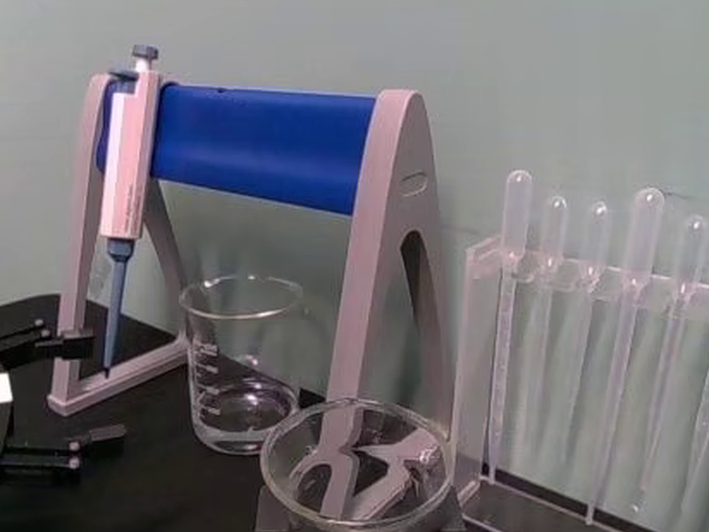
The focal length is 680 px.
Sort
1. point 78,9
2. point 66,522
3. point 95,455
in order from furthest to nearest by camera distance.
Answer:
point 78,9 → point 66,522 → point 95,455

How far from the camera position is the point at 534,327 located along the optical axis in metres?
0.45

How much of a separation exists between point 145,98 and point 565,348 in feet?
1.09

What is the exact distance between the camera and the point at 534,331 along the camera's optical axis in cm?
45.1

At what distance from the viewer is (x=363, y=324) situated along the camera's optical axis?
38.5 cm

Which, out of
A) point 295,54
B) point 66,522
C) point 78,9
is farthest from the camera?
point 78,9

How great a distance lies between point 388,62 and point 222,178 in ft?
0.46

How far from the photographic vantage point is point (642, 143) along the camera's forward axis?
0.39 meters

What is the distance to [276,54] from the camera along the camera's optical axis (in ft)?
1.78

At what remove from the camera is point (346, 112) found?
15.64 inches

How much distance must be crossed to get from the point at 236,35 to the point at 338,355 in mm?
307

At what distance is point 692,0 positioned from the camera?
0.36m

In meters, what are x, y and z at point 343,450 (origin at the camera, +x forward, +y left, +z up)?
(0.165, 0.003, -0.045)

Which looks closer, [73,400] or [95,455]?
[95,455]

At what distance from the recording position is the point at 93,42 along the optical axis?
2.241 ft

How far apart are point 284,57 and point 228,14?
0.07 meters

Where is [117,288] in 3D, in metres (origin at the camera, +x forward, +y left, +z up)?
(0.499, 0.177, -0.017)

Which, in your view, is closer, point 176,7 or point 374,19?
point 374,19

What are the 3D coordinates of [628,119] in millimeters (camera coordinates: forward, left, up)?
(393, -155, 83)

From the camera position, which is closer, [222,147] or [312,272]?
[222,147]

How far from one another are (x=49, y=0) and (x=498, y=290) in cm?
59.0

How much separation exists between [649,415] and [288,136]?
284mm

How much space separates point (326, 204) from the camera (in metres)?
0.41
